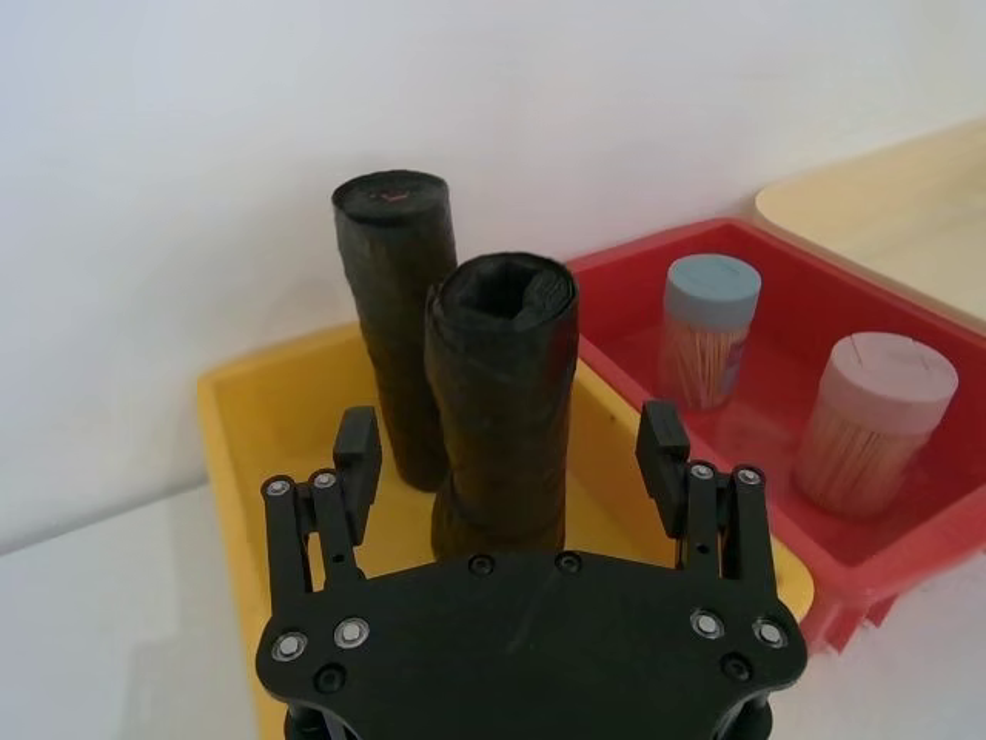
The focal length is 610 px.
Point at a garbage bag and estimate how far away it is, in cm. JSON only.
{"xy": [501, 322], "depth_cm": 17.3}
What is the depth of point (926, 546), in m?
0.212
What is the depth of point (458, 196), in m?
0.335
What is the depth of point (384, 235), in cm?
23.2
